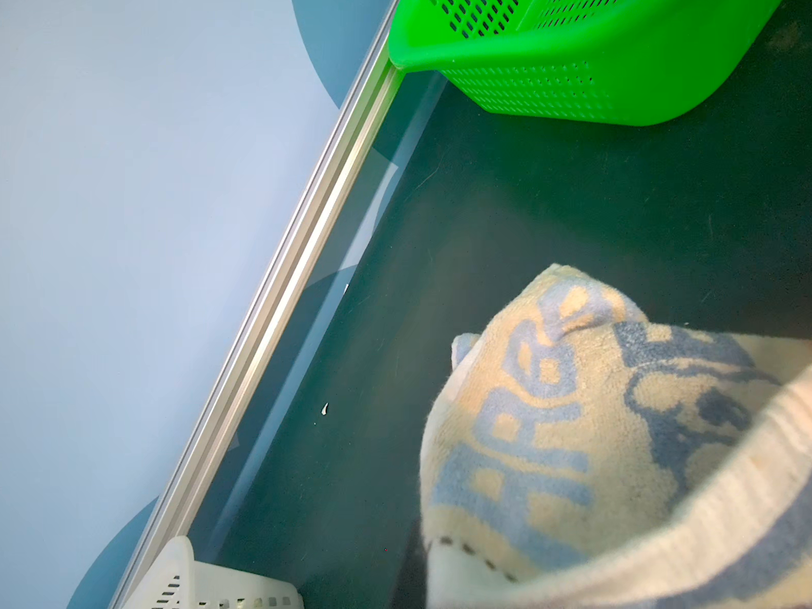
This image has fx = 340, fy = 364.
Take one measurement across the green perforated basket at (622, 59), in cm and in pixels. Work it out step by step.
True size: about 21.1 cm
Opposite edges: (392, 59), (739, 59)
Apparent size = 739 - 392 = 347 px
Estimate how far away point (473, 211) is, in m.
0.29
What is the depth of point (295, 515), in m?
0.34
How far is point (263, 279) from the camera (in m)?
0.33
